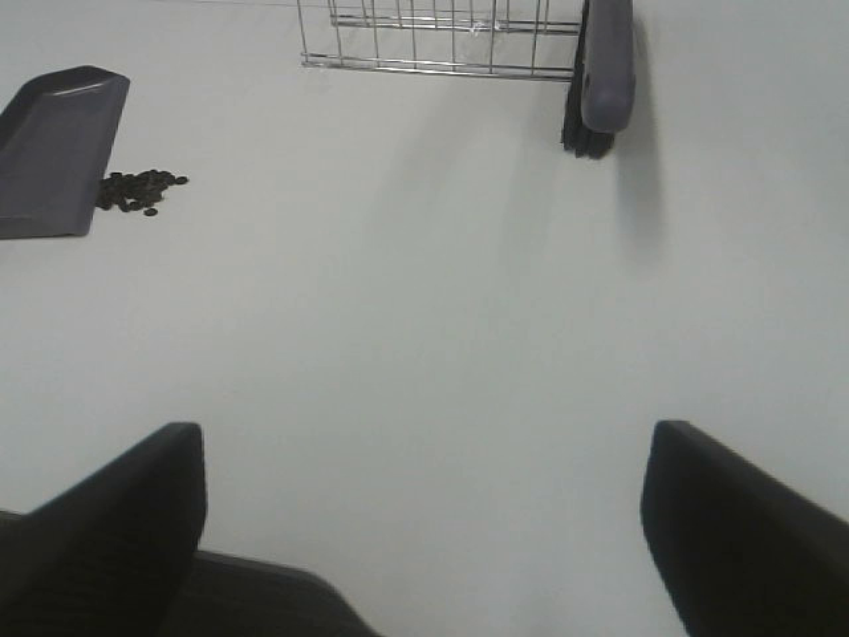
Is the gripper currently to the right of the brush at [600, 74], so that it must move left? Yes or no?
No
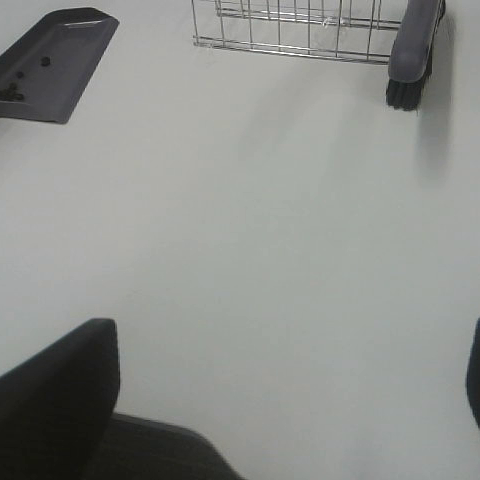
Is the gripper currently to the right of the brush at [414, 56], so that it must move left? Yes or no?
No
